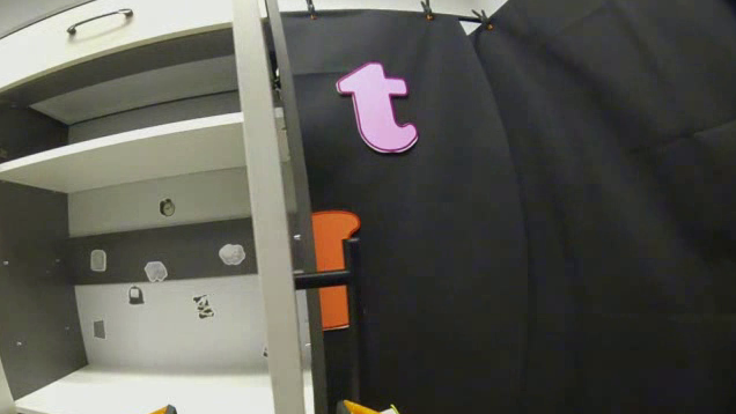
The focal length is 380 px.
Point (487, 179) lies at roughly 997 mm from the camera.
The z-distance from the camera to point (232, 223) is 702 mm.
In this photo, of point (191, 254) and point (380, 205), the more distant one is point (380, 205).
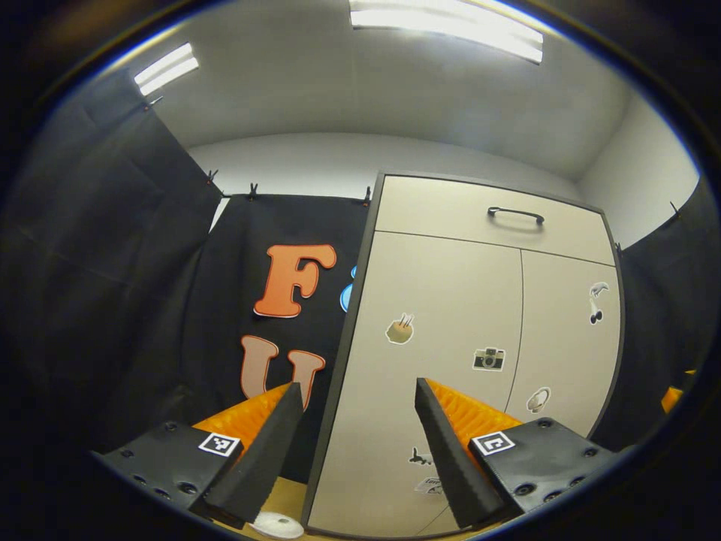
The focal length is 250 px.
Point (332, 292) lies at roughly 838 mm from the camera.
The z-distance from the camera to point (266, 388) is 682 mm.
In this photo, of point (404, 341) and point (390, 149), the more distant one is point (390, 149).
